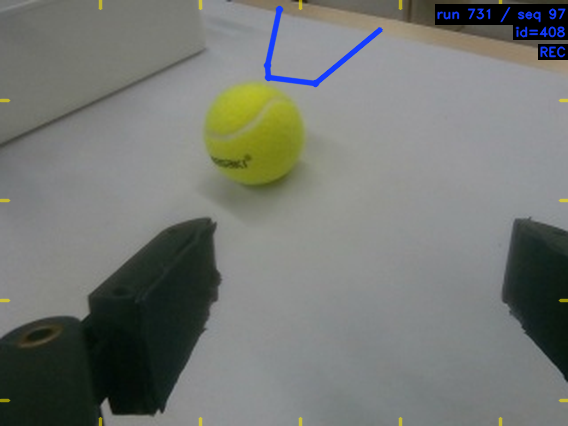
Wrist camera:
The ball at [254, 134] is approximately 2.4in in width.
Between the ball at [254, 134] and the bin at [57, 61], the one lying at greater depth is the bin.
